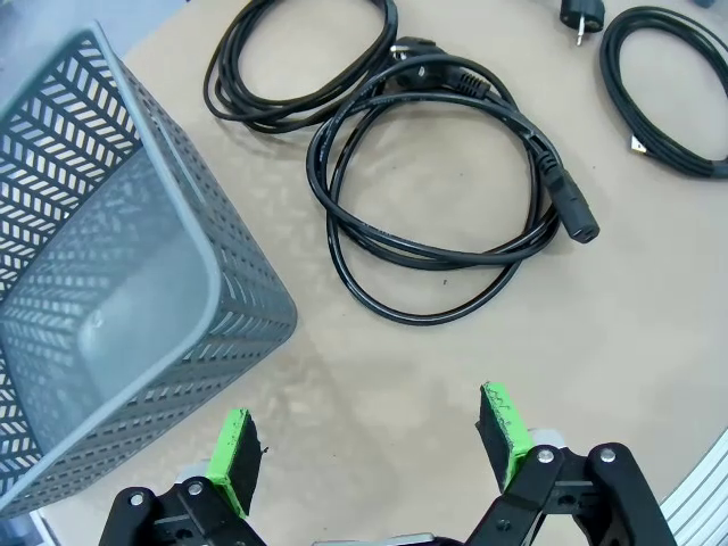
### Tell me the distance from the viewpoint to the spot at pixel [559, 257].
23.8 centimetres

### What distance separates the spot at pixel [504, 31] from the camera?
26.7 centimetres

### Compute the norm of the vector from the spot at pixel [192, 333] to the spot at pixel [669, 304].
27.8 centimetres

